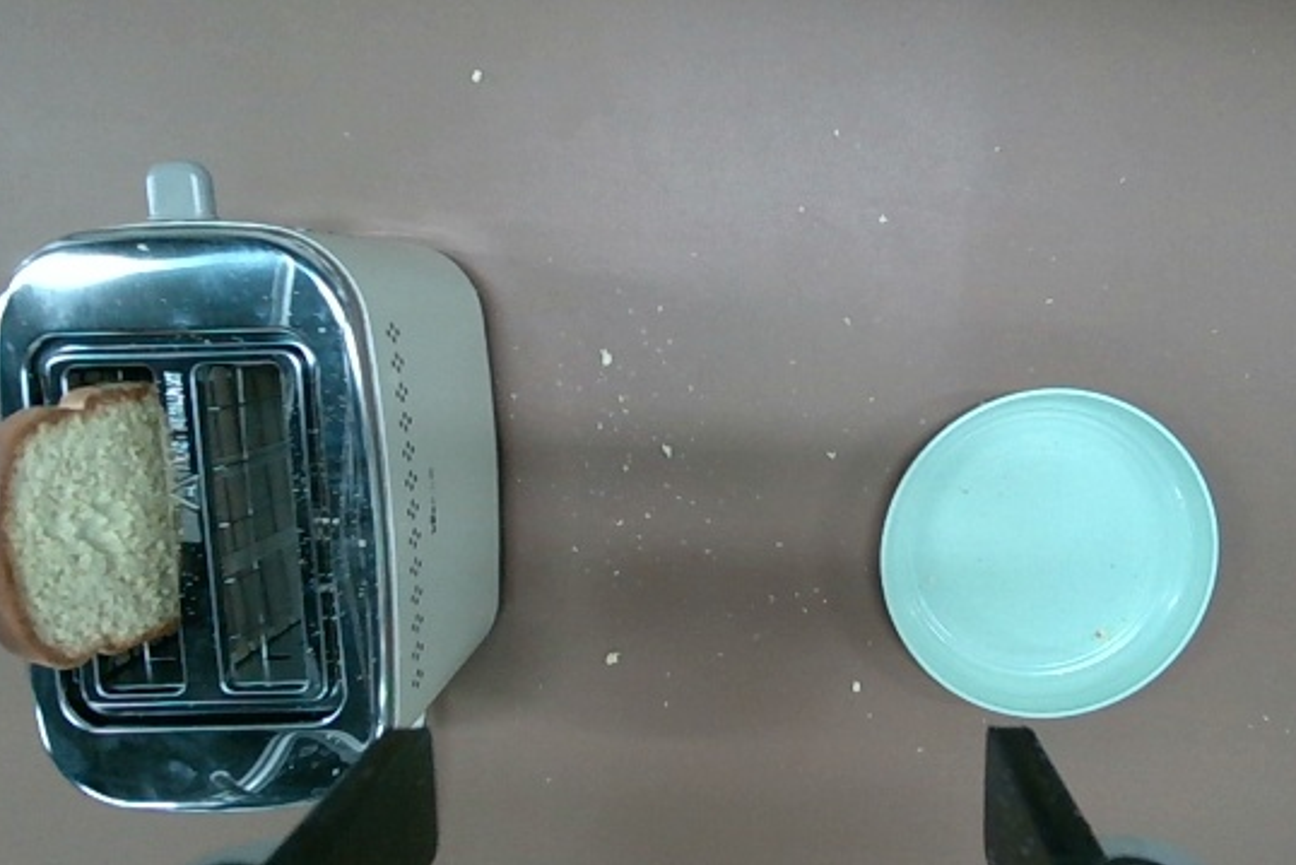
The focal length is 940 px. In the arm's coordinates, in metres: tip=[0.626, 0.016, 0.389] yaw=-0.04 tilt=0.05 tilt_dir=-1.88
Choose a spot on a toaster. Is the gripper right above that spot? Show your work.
Toaster: pixel (316, 365)
Going straight down, the gripper lands at: (763, 405)
Offset right in the image ≈ -0.173 m
Offset up in the image ≈ 0.047 m
Image right, in the arm's axes = (cos(yaw), sin(yaw)) = (cos(-0.04), sin(-0.04)) = (0.999, -0.040)
Image up, in the arm's axes = (-sin(yaw), cos(yaw)) = (0.040, 0.999)
Move = offset right × image right + offset up × image up = -0.173 × (0.999, -0.040) + 0.047 × (0.040, 0.999) = (-0.171, 0.054) m
Target = tip + move = (0.626, 0.016) + (-0.171, 0.054) = (0.455, 0.070) m
Distance to move = √((-0.171)² + 0.054²) = 0.179 m
Lined up (within 0.02 m)? 0.179 ≥ 0.02, so no
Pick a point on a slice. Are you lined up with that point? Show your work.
Slice: pixel (85, 540)
Going straight down, the gripper lands at: (763, 405)
Offset right in the image ≈ -0.259 m
Offset up in the image ≈ -0.017 m
Image right, in the arm's axes = (cos(yaw), sin(yaw)) = (cos(-0.04), sin(-0.04)) = (0.999, -0.040)
Image up, in the arm's axes = (-sin(yaw), cos(yaw)) = (0.040, 0.999)
Move = offset right × image right + offset up × image up = -0.259 × (0.999, -0.040) + (-0.017) × (0.040, 0.999) = (-0.259, -0.007) m
Target = tip + move = (0.626, 0.016) + (-0.259, -0.007) = (0.367, 0.009) m
Distance to move = √((-0.259)² + (-0.007)²) = 0.259 m
Lined up (within 0.02 m)? 0.259 ≥ 0.02, so no
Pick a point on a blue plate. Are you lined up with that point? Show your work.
Blue plate: pixel (1049, 538)
Going straight down, the gripper lands at: (763, 405)
Offset right in the image ≈ 0.170 m
Offset up in the image ≈ -0.083 m
Image right, in the arm's axes = (cos(yaw), sin(yaw)) = (cos(-0.04), sin(-0.04)) = (0.999, -0.040)
Image up, in the arm's axes = (-sin(yaw), cos(yaw)) = (0.040, 0.999)
Move = offset right × image right + offset up × image up = 0.170 × (0.999, -0.040) + (-0.083) × (0.040, 0.999) = (0.167, -0.090) m
Target = tip + move = (0.626, 0.016) + (0.167, -0.090) = (0.793, -0.074) m
Distance to move = √(0.167² + (-0.090)²) = 0.190 m
Lined up (within 0.02 m)? 0.190 ≥ 0.02, so no
